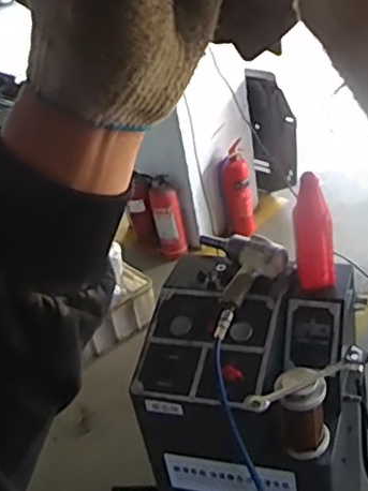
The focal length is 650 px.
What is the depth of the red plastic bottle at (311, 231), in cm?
134.0
